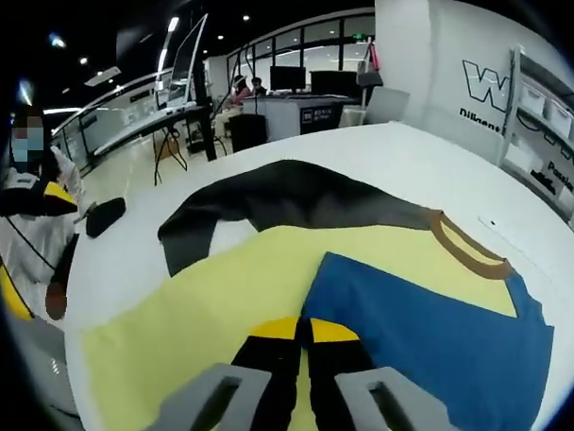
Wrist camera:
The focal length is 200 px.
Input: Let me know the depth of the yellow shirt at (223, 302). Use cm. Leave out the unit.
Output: 14.0
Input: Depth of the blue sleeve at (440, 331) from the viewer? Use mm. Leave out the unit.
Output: 98
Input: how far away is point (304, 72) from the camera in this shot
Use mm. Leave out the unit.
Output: 2279
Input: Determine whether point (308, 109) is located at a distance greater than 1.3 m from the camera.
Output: yes
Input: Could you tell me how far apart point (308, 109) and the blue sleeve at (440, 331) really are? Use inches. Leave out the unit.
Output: 81.9
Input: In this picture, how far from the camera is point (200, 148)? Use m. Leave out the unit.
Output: 3.184
